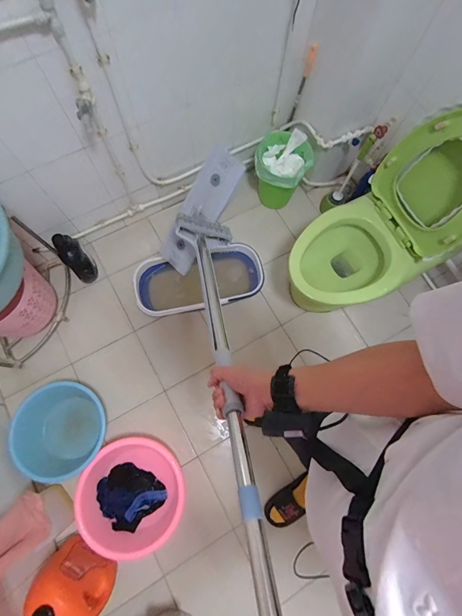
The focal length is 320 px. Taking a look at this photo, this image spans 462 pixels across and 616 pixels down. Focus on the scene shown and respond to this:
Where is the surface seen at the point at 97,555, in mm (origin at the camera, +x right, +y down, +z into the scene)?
(-471, 874, 1117)

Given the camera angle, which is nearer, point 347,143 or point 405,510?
point 405,510

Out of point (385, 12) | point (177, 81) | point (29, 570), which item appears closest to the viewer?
point (29, 570)

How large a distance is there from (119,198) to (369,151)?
1154 mm

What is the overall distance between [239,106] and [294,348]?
1.16m

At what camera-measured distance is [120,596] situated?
1.18 m

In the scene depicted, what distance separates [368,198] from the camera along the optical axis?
1.23 m

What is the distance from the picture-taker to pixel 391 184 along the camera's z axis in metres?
1.12

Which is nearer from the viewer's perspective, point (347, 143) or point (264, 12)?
point (264, 12)

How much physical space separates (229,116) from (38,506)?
1.77 meters

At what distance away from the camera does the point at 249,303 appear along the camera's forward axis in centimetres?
151.5

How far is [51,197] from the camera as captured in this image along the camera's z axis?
1214mm

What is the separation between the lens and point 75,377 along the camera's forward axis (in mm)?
1393

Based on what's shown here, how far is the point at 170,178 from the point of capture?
1463mm

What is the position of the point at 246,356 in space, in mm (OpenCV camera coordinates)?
(71, 223, 1447)

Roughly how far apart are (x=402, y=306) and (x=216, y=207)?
1.03 metres

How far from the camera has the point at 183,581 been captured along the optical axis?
121.4 cm

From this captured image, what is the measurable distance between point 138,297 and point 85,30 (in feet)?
2.86

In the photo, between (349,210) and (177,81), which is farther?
(177,81)

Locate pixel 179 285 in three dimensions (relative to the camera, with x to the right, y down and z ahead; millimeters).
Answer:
(-228, -101, 1413)

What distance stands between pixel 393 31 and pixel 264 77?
20.06 inches

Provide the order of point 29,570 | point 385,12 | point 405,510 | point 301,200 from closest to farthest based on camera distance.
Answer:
point 405,510 → point 29,570 → point 385,12 → point 301,200

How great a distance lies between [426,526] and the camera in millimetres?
267
